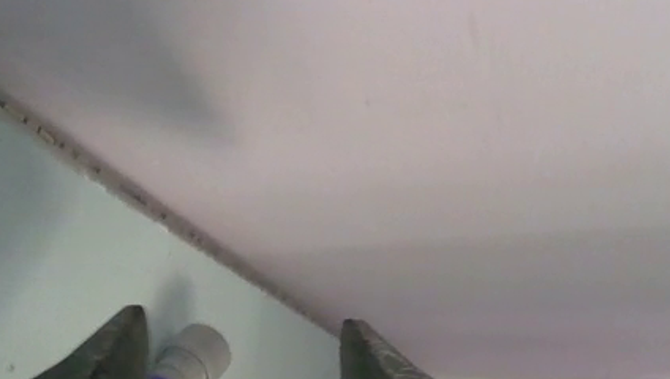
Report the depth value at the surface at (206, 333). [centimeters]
20 cm.
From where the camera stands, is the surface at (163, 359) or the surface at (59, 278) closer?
The surface at (59, 278).
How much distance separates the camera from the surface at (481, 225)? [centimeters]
21 cm.
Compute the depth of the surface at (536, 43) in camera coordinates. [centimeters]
13 cm.
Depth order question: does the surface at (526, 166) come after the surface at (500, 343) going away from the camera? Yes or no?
No.
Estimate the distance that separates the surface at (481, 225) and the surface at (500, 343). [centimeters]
15 cm.
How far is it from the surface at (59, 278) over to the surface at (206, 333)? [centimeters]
6 cm.
